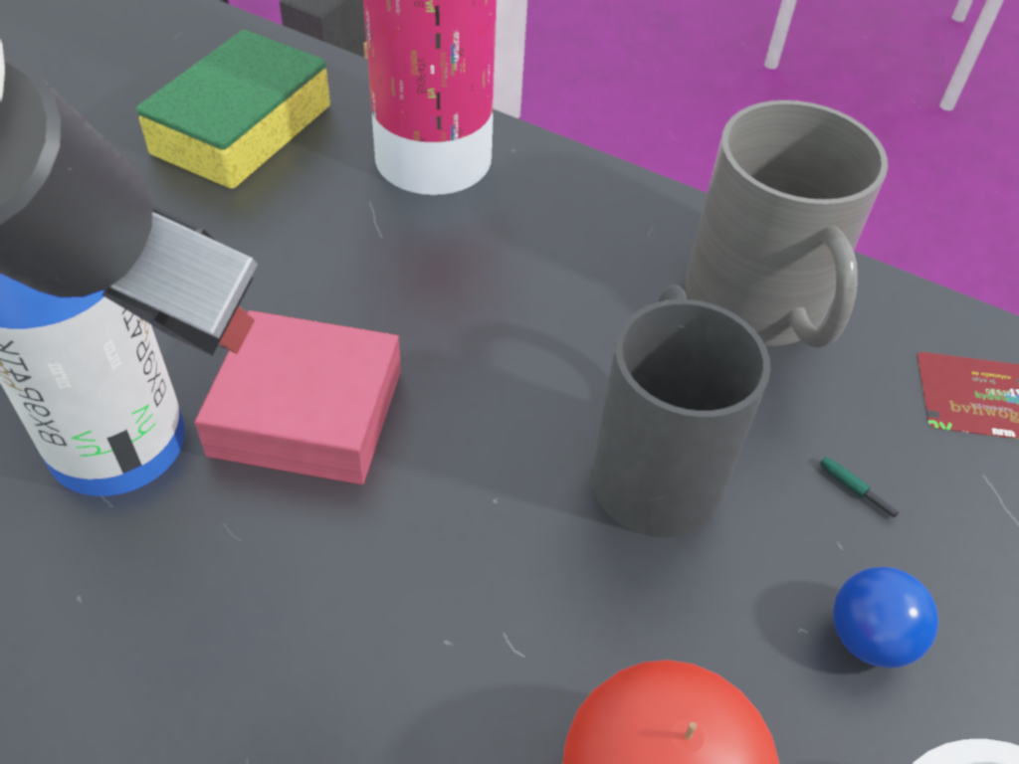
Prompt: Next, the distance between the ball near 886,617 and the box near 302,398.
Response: 282 millimeters.

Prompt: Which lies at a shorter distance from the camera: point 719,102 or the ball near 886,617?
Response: The ball near 886,617.

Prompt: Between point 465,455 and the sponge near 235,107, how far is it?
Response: 280 millimeters.

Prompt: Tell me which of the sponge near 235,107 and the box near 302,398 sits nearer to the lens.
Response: The box.

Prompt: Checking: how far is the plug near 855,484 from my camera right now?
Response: 494 millimeters.

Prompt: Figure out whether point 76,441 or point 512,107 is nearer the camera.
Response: Point 76,441.

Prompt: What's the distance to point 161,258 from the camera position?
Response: 232 millimeters.

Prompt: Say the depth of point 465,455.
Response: 503 millimeters.

